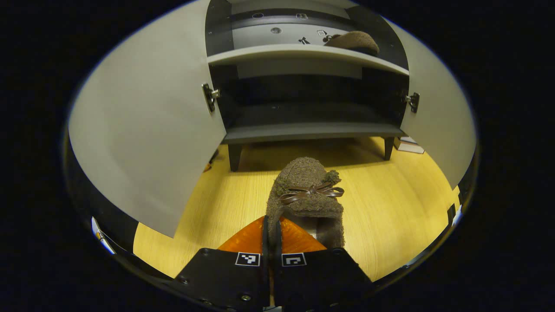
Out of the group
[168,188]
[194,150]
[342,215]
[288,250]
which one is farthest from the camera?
[342,215]

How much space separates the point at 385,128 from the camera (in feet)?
0.923

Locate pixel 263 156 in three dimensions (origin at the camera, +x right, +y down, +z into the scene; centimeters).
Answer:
(-4.3, -0.7, 42.0)

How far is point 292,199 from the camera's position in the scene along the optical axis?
0.137m

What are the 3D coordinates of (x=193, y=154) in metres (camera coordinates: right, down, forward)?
(-0.126, -0.006, 0.180)

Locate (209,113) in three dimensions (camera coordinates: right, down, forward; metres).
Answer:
(-0.125, -0.093, 0.220)

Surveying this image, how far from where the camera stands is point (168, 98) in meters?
0.113

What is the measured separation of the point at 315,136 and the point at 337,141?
8.45 inches

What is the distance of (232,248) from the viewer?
76 mm

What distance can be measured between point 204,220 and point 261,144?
32.3 centimetres

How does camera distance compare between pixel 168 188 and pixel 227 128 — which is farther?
pixel 227 128

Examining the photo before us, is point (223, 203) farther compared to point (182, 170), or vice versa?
point (223, 203)

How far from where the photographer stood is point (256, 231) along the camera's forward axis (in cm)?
10.6

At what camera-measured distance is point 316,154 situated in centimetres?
41.1

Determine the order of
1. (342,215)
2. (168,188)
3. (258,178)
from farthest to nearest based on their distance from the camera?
(258,178), (342,215), (168,188)

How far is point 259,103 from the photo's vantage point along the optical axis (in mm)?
463

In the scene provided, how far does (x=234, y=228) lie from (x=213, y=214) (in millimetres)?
65

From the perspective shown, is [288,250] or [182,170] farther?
[182,170]

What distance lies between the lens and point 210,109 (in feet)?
0.724

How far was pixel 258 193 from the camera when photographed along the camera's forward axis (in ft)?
1.025

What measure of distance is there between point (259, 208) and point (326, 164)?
0.222 metres

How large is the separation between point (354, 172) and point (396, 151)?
0.866 feet

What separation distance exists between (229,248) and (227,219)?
0.210m
